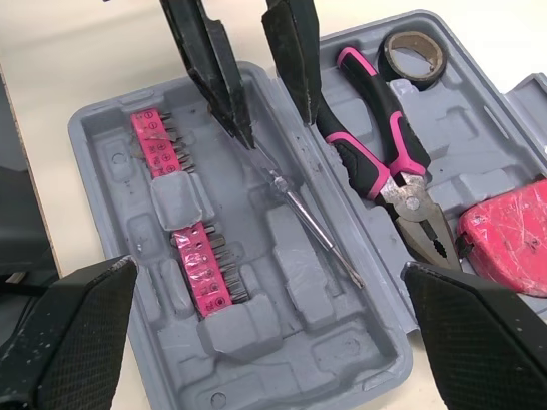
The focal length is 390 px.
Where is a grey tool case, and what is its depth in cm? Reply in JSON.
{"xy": [238, 380], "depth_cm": 18.5}
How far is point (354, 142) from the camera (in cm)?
21.8
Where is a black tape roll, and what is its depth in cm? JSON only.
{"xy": [417, 42], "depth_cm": 25.7}
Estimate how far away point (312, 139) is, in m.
0.218
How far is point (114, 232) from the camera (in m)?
0.199
